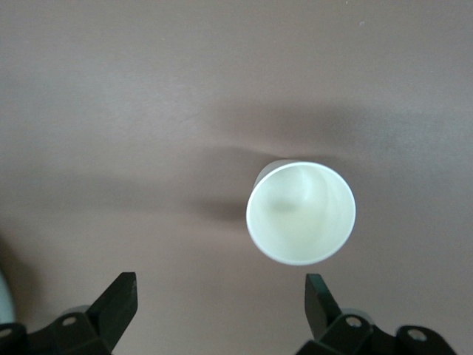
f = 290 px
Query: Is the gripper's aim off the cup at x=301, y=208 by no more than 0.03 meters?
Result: no
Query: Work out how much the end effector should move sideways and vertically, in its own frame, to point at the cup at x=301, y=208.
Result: right by 0.071 meters, then up by 0.024 meters
